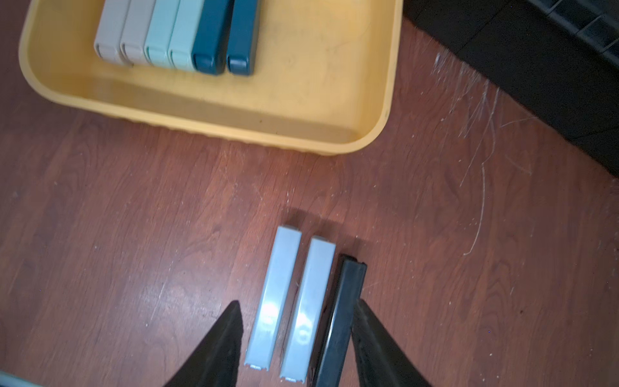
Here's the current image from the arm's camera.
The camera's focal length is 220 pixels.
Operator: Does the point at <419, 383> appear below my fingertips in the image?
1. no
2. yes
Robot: 2. yes
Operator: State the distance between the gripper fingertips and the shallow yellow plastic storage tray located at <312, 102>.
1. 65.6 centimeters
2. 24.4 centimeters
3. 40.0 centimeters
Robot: 2. 24.4 centimeters
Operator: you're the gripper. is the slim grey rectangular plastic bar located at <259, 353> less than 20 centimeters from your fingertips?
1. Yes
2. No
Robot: 1. Yes
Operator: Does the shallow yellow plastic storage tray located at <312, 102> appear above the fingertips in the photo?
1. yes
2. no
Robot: 1. yes
